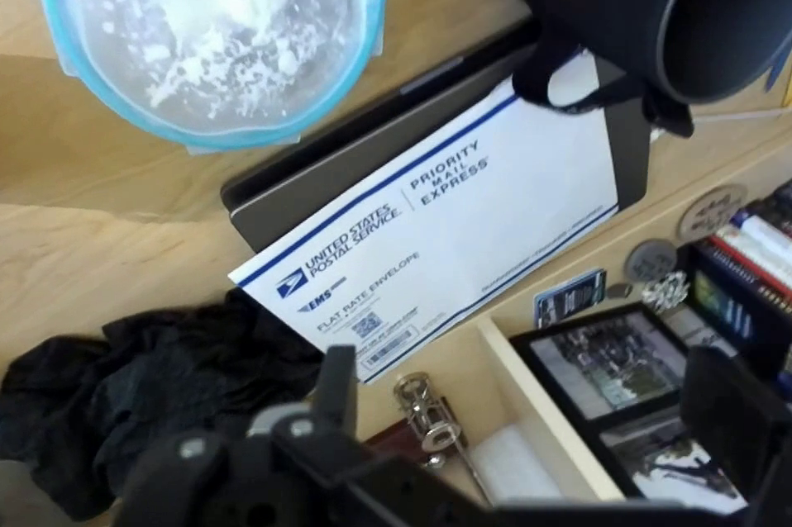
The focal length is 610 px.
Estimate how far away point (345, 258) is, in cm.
48.4
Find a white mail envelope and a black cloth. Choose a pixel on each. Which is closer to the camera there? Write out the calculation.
White mail envelope: pixel (450, 222), depth ≈ 50.8 cm
Black cloth: pixel (162, 380), depth ≈ 44.8 cm
Depths: 44.8 < 50.8
Closer to the camera: black cloth
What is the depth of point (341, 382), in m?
0.133
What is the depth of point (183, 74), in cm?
30.8
